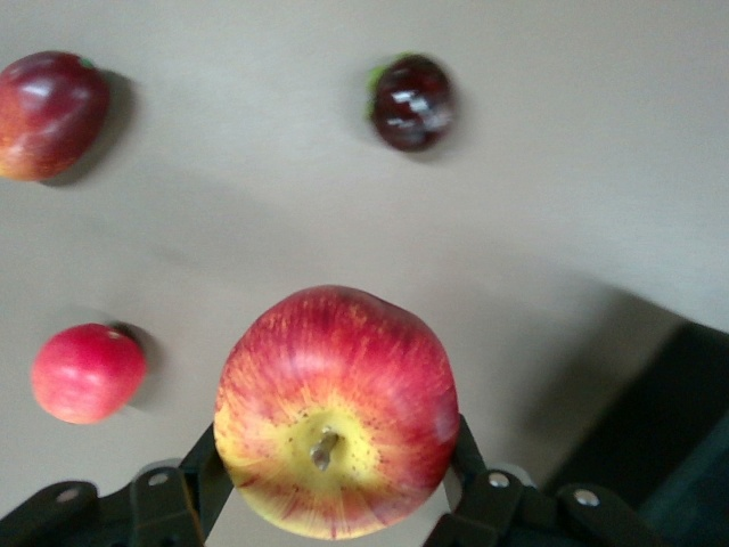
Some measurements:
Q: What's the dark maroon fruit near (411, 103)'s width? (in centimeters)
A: My estimate is 5.6 centimeters.
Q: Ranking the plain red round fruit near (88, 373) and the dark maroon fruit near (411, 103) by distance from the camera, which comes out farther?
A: The plain red round fruit is further away.
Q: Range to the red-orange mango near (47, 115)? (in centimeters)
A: 31.0 centimeters or so.
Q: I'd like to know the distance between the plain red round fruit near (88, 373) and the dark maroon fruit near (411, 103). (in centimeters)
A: Around 30.6 centimeters, point to point.
